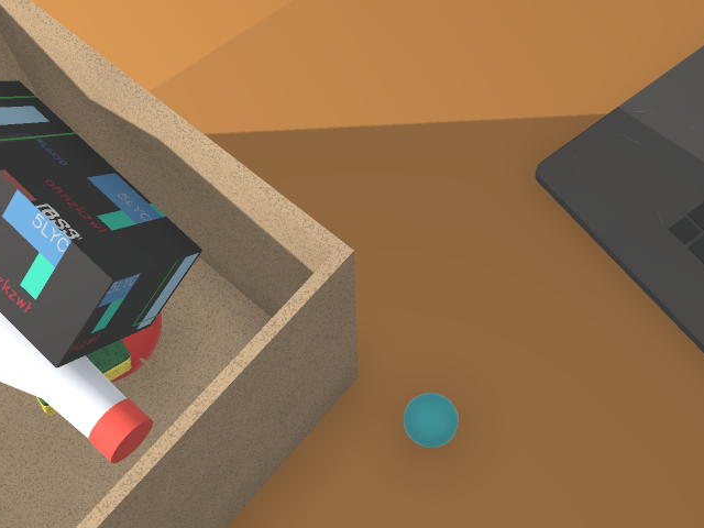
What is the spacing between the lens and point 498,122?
71.3cm

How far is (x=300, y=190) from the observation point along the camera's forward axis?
0.692 meters

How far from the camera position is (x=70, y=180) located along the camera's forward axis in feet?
1.549

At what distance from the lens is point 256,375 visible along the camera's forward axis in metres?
0.432

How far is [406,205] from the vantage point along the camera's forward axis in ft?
2.251

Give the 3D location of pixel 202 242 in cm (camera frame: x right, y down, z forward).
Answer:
(-10.3, -1.5, 62.0)

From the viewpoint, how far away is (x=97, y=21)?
75.9cm

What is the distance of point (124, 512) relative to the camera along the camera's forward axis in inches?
15.75

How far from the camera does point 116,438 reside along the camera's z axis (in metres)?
0.461

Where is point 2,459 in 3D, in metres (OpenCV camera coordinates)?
(-0.240, 0.134, 0.611)

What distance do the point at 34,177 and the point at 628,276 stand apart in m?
0.419

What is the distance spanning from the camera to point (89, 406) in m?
0.467

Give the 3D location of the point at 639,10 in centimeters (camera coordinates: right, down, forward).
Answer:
(23.6, -20.8, 75.2)
